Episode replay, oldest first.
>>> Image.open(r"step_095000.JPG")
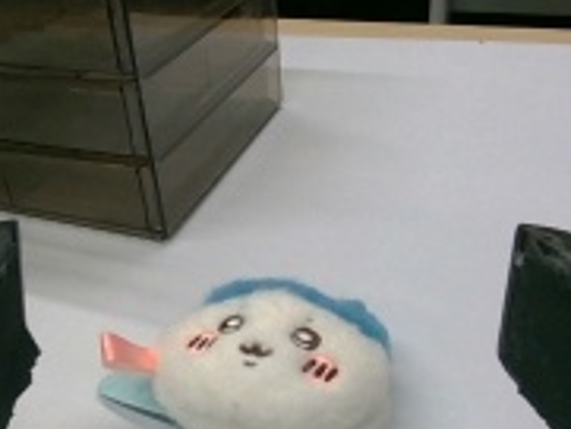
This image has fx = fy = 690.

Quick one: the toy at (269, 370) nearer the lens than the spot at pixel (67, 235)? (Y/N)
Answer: Y
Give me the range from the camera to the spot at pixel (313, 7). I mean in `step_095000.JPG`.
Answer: Somewhere near 180.9 cm.
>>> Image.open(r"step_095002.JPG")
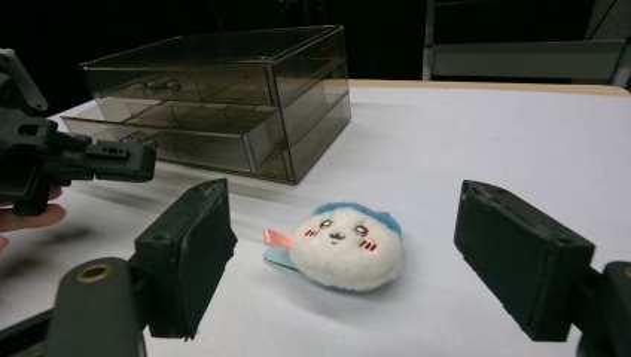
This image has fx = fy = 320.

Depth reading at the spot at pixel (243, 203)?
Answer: Maybe 26.5 cm.
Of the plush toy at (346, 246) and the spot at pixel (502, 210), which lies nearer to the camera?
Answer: The spot at pixel (502, 210), by the look of it.
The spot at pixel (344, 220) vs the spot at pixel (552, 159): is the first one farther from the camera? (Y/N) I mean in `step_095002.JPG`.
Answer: N
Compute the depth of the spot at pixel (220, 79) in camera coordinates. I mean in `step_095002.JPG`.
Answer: Close to 24.9 cm.
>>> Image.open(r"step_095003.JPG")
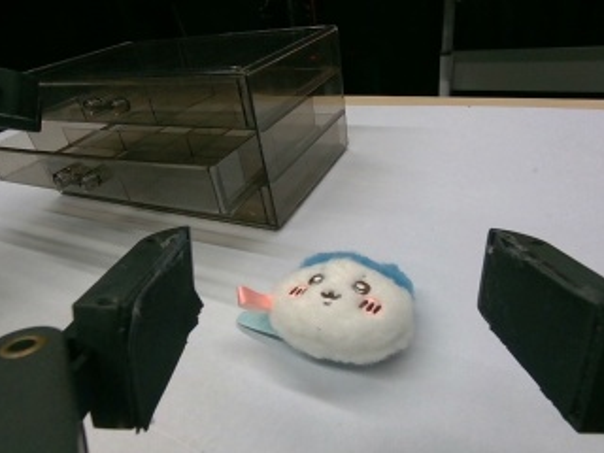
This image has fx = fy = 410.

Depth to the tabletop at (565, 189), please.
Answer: Roughly 26.7 cm from the viewpoint.
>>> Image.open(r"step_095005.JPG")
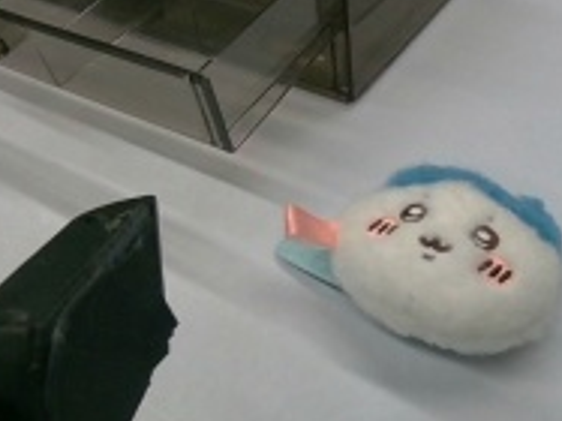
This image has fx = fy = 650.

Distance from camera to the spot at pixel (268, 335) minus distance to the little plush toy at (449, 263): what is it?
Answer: About 3.0 cm.
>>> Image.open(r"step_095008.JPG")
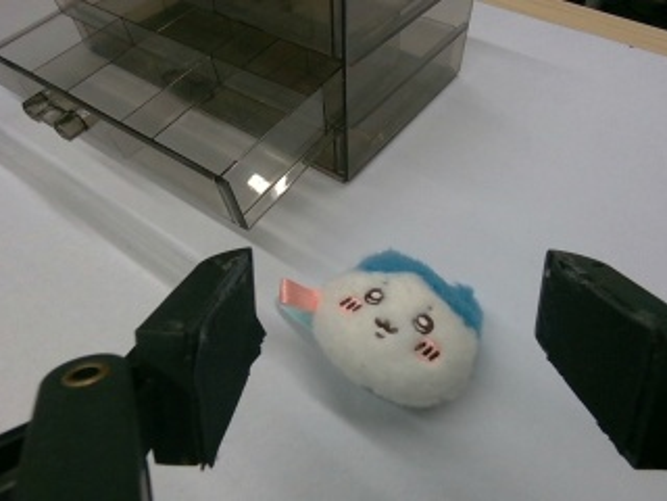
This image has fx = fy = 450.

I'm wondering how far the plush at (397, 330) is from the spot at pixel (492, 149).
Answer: That's roughly 15.2 cm.
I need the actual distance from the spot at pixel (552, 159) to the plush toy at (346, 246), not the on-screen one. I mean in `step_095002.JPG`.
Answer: About 20.3 cm.
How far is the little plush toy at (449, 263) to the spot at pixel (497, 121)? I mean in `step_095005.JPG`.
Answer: Somewhere around 10.3 cm.
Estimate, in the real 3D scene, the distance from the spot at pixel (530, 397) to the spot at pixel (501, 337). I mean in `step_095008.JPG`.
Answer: The distance is about 2.7 cm.
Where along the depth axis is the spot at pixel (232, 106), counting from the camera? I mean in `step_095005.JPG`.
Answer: Its depth is about 19.9 cm.
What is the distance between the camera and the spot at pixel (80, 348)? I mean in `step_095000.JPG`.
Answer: The camera is 22.4 cm from the spot at pixel (80, 348).
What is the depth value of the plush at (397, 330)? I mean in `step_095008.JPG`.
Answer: Its depth is about 16.0 cm.
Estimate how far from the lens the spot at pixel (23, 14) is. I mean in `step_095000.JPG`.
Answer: About 23.9 cm.
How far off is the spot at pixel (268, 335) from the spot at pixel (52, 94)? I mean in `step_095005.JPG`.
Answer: Best guess: 16.4 cm.
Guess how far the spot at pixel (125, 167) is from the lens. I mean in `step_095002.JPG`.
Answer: That's 23.6 cm.
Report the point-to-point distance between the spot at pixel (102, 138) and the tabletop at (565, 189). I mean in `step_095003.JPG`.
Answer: That's roughly 32.4 cm.
